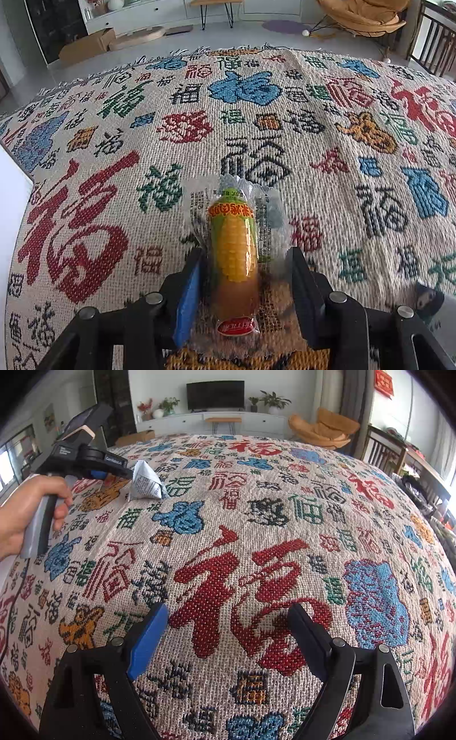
[request] What is the depth value of pixel (164, 32)?
[reply] ~191.1cm
[request] Of the patterned cloth at (317, 146) and the corn sausage snack at (233, 256), which one is farther from the camera?
[reply] the patterned cloth
[request] does the orange chair at (363, 11) sit further than 51cm away from the lens
[reply] yes
[request] Need depth of the TV cabinet at (160, 10) from the camera.
[reply] ~184.2cm
[request] What depth does the camera see pixel (428, 88) at?
[reply] ~23.7cm
[request] Depth estimate for pixel (385, 296), please.
[reply] ~9.9cm
[request] Check whether the distance from the camera to pixel (207, 24) is below 300cm.
[reply] yes
[request] Camera-to-pixel (364, 354) range?
[reply] ~4.3cm
